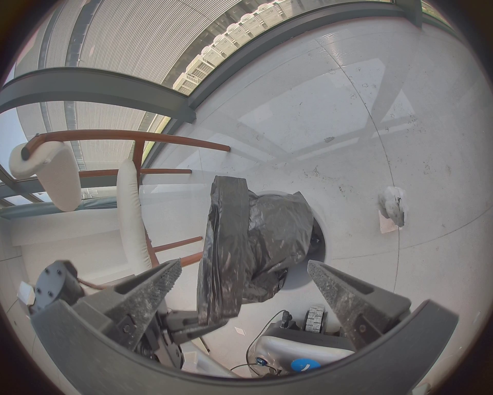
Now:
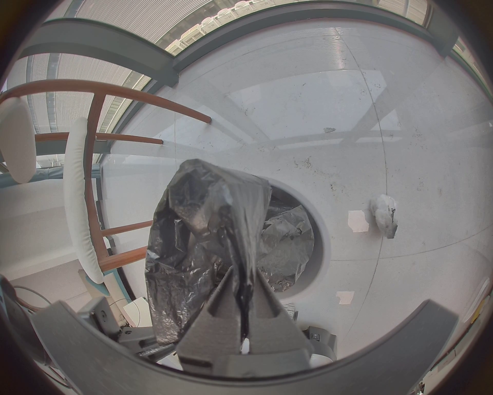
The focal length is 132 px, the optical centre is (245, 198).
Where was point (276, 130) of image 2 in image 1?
[284, 149]
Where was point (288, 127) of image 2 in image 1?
[294, 144]
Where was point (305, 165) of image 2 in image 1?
[314, 174]
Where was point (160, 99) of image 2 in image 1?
[187, 139]
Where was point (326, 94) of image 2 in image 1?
[321, 108]
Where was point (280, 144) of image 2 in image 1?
[290, 160]
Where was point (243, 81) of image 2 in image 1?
[250, 110]
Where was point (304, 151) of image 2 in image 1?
[311, 162]
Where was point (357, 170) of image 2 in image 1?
[361, 169]
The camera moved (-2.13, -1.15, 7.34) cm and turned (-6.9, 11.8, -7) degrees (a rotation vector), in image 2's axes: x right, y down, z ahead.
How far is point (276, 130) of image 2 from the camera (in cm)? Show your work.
Same point in image 1: (284, 149)
Lens distortion: too large to triangulate
Estimated depth ~ 37.0 cm
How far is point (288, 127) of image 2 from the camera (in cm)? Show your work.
Same point in image 1: (294, 144)
Lens distortion: too large to triangulate
Estimated depth ~ 35.2 cm
